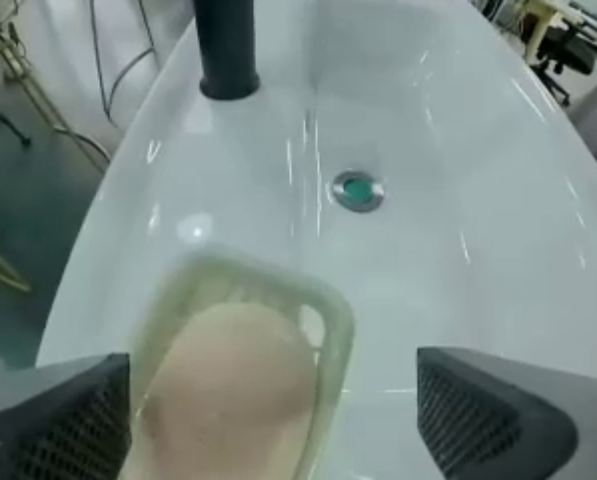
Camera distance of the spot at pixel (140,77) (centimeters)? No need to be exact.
Roughly 93 cm.
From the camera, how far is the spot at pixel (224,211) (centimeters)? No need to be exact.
About 17 cm from the camera.
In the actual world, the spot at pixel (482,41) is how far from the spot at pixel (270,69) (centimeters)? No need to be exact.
It's about 32 cm.
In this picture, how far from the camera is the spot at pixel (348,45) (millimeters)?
It's roughly 382 mm from the lens.
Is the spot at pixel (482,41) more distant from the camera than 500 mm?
no
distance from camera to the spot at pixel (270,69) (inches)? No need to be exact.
It's roughly 9 in from the lens.
